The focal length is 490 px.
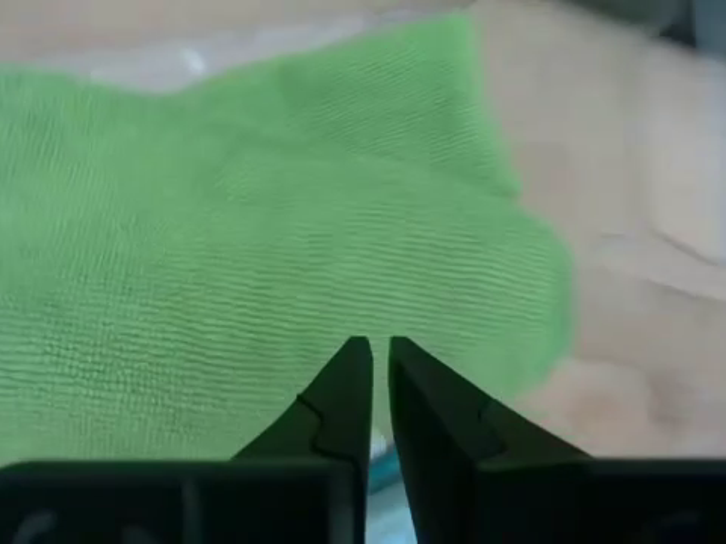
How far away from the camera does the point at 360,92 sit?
0.173 meters

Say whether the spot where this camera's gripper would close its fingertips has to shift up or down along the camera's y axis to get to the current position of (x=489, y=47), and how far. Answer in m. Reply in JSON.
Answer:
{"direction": "up", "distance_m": 0.116}

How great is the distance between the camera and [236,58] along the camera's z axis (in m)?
0.179

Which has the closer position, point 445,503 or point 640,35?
point 445,503

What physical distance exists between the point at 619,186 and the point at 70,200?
235 mm

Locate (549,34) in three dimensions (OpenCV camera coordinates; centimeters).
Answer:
(8.2, -10.5, 22.0)

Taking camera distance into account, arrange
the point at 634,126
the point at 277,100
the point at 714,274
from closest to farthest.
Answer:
the point at 277,100
the point at 634,126
the point at 714,274

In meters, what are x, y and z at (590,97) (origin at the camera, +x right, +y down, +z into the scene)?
(0.105, -0.081, 0.231)

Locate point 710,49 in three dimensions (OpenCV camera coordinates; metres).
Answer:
(0.170, -0.109, 0.248)

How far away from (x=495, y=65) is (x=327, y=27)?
7.5cm

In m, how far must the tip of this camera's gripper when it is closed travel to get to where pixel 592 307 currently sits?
0.174

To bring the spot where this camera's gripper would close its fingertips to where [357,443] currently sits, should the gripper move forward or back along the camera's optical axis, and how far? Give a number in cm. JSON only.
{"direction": "back", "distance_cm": 4.8}

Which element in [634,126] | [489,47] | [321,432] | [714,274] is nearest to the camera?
[321,432]

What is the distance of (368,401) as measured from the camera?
7.5cm

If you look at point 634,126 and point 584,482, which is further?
point 634,126

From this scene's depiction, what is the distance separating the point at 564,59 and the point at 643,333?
142 mm

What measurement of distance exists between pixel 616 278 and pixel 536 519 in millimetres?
232

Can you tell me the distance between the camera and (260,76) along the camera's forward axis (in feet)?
0.558

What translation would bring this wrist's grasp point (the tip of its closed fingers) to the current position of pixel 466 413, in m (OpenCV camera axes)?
(0.011, 0.000, -0.039)

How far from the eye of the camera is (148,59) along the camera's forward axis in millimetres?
170

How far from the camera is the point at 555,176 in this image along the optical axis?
0.756 ft

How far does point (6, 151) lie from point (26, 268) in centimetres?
3.6

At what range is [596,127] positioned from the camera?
234 mm

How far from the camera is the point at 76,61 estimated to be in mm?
163

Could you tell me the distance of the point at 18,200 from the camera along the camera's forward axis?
0.141 m

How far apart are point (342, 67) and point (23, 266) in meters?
0.122
